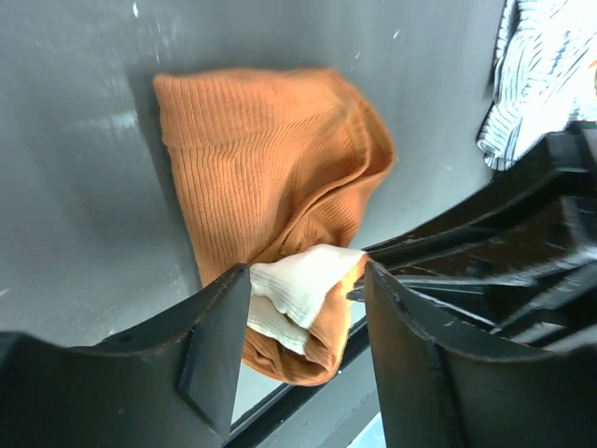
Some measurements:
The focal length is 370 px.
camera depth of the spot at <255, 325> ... 15.9 cm
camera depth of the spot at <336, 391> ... 29.4 cm
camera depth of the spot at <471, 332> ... 7.8 cm
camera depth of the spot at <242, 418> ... 23.6 cm
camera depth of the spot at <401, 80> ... 20.2 cm
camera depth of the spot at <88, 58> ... 10.0 cm
